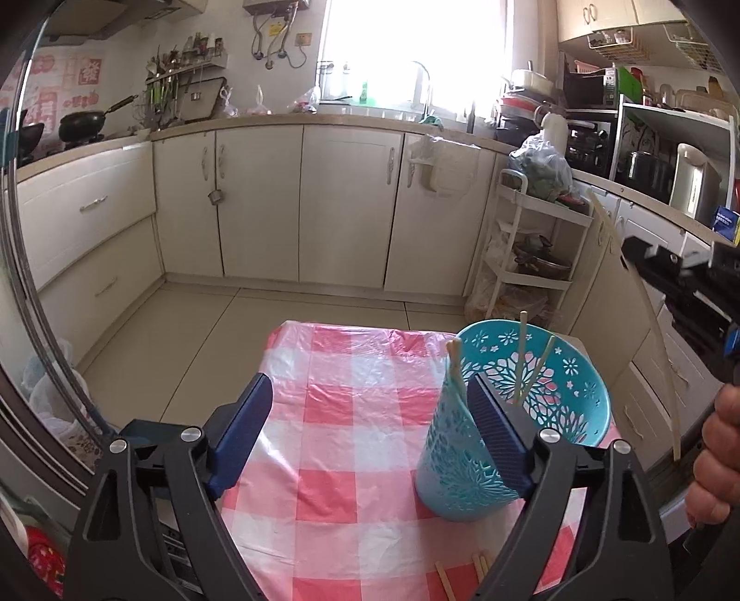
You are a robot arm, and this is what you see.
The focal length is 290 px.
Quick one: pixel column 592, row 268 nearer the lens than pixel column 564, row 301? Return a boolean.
True
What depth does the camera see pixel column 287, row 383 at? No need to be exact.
13 inches.
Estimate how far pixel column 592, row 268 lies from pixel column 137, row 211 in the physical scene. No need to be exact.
72 inches.
